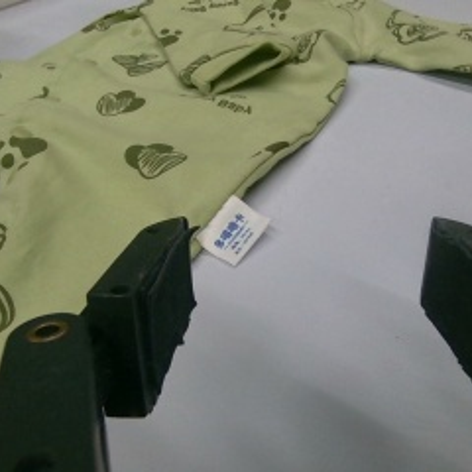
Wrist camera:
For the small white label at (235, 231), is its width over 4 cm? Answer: No
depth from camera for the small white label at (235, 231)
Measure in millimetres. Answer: 174 mm
